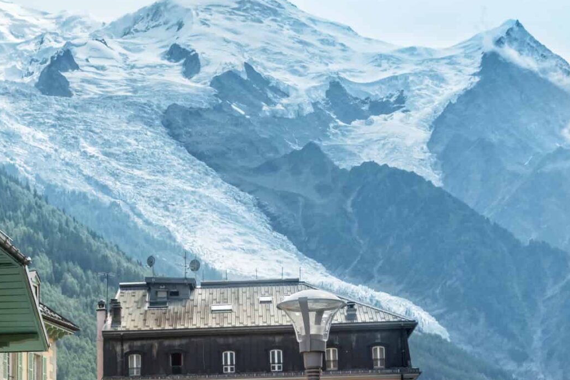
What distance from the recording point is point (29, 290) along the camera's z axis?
149ft

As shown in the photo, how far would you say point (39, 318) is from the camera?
45.9 m

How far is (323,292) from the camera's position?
949 inches

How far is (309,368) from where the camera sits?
74.0 feet

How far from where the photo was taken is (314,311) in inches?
885
